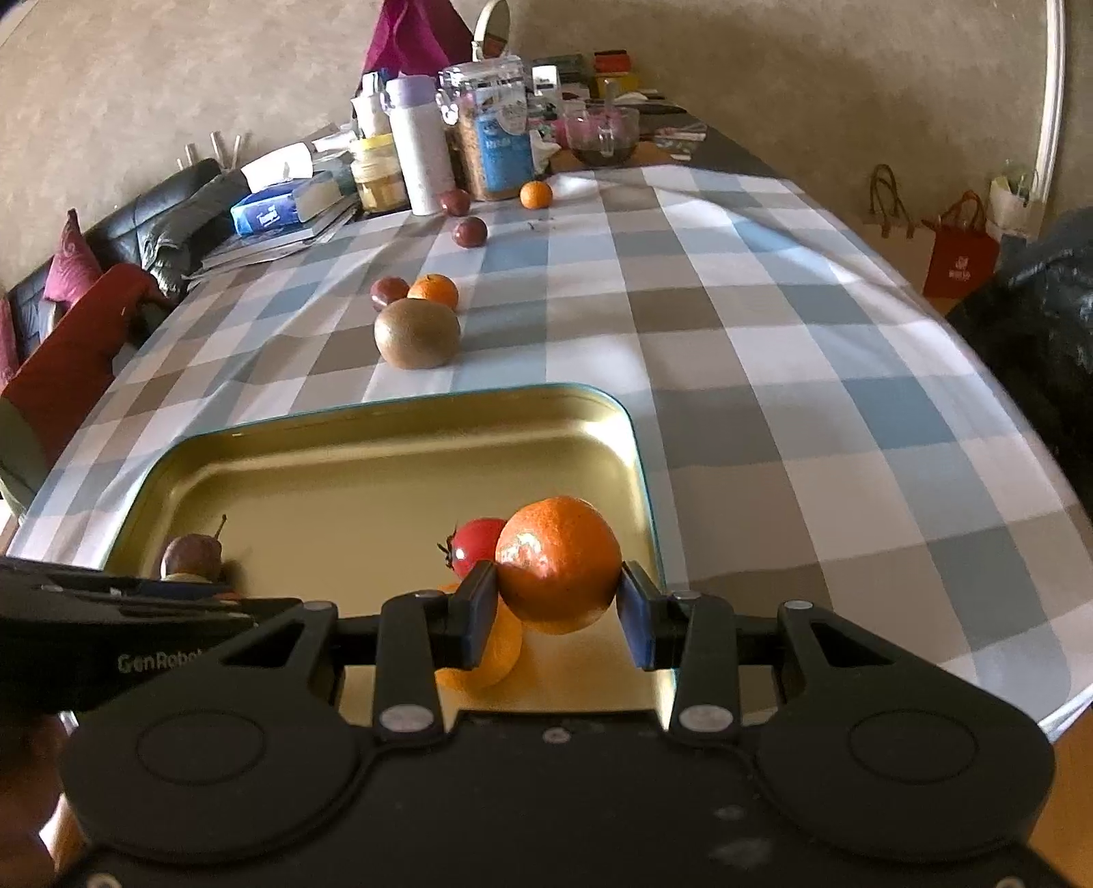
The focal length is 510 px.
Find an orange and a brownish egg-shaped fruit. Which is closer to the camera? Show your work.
Orange: pixel (559, 556), depth: about 12.1 cm
Brownish egg-shaped fruit: pixel (415, 331), depth: about 32.1 cm
Compare the depths: 12.1 < 32.1
Closer to the camera: orange
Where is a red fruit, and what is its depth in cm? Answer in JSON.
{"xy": [472, 544], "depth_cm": 20.1}
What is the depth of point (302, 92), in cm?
131.0
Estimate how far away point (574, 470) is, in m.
0.26
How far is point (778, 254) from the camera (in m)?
0.42
